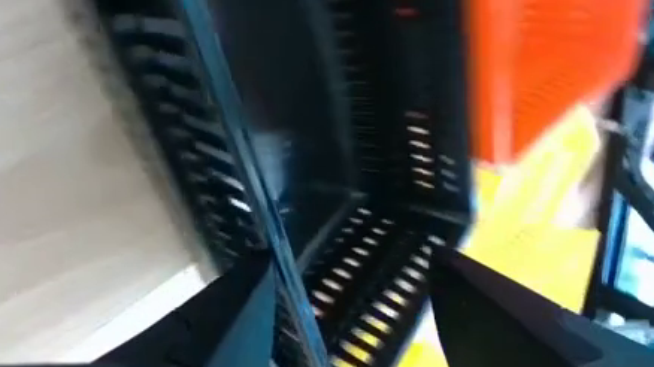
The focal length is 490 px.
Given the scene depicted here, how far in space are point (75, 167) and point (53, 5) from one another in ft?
0.166

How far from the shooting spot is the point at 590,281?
0.743 meters

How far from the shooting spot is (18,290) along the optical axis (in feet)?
0.515

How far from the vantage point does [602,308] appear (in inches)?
29.45

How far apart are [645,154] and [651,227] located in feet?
0.301

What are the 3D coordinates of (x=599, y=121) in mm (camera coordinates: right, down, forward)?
(307, -70, 555)

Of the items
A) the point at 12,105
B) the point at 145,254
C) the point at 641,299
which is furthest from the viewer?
the point at 641,299

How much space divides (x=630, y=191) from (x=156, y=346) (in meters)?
0.686

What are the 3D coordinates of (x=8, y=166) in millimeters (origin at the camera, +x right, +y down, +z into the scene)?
(-97, -5, 142)

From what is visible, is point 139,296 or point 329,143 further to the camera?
point 329,143

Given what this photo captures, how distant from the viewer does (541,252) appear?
1.554 feet

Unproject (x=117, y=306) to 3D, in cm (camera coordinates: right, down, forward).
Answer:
(-8.2, 4.8, 18.4)

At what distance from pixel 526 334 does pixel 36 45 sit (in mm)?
145

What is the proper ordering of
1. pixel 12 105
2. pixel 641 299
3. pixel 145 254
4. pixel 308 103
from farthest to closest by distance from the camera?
pixel 641 299, pixel 308 103, pixel 145 254, pixel 12 105

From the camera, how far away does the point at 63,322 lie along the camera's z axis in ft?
0.564

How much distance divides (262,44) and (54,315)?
12.6 centimetres

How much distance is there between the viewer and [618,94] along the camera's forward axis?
1.817ft

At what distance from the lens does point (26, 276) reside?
157 mm

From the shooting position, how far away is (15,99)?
0.137 meters

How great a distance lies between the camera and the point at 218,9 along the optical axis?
169 millimetres

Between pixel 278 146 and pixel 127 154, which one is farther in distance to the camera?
pixel 278 146

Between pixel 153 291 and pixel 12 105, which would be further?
pixel 153 291

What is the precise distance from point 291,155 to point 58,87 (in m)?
0.095
